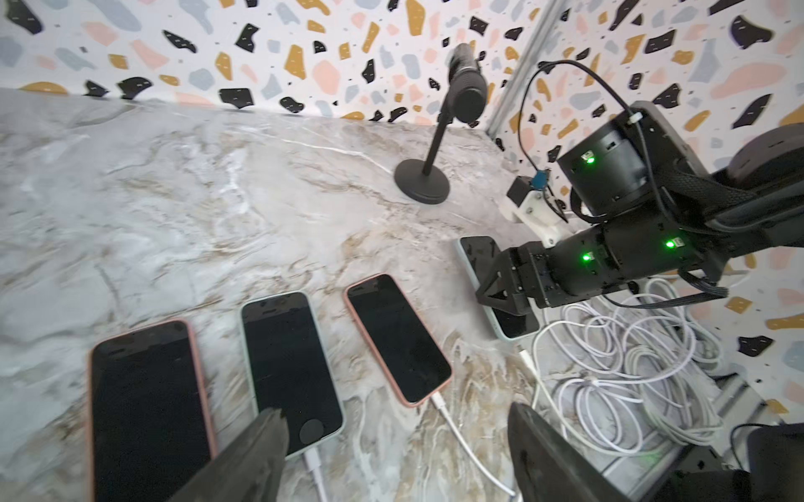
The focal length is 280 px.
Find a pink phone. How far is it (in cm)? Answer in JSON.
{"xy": [398, 338], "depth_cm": 32.7}
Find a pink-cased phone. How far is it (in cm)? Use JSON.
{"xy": [148, 413], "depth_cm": 22.4}
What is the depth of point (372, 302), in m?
0.345
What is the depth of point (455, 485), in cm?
26.6
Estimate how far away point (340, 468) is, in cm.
24.7
